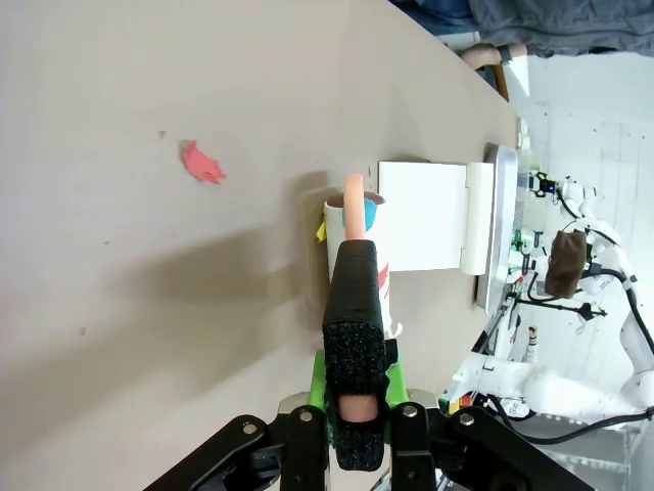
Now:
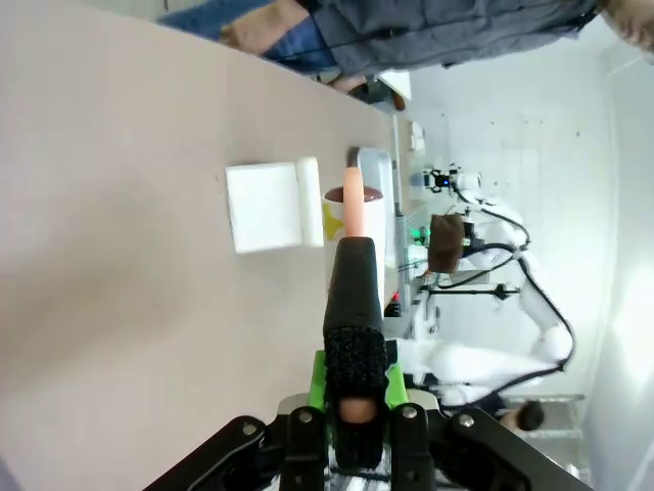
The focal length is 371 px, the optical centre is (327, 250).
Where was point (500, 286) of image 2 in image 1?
[586, 306]
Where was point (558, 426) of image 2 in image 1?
[609, 457]
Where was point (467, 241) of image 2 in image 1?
[587, 265]
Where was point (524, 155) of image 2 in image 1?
[624, 169]
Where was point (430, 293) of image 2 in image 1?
[516, 301]
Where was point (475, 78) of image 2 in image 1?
[581, 80]
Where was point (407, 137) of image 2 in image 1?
[514, 134]
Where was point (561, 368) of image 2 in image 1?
[647, 415]
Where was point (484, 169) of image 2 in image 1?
[583, 177]
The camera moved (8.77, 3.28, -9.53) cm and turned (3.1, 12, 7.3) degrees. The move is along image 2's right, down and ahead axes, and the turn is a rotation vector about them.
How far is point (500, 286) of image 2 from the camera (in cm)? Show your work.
In image 1: (586, 306)
Lens distortion: too large to triangulate
Depth ≈ 244.1 cm
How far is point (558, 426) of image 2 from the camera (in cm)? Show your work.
In image 1: (609, 457)
Lens distortion: too large to triangulate
Depth ≈ 311.3 cm
